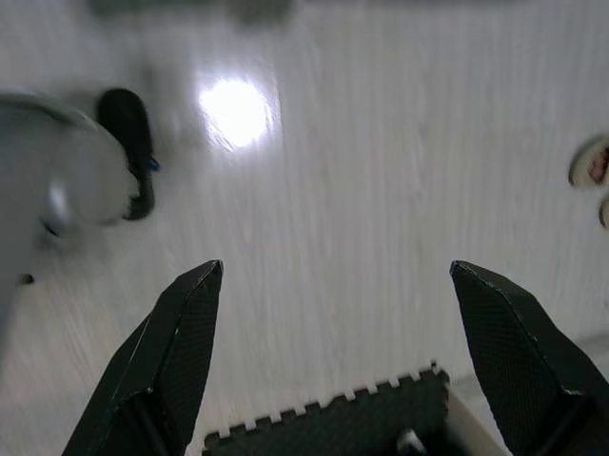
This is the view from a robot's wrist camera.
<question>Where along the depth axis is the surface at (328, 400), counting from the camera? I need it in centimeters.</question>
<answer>76 cm.</answer>
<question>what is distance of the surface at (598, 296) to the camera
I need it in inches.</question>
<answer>34 in.</answer>
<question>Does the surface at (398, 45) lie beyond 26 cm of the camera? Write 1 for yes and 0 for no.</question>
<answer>1</answer>
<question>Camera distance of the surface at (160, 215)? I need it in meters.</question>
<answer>0.60 m.</answer>
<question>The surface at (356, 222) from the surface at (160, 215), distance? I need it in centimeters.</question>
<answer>32 cm.</answer>
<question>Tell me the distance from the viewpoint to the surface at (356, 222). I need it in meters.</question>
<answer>0.67 m.</answer>
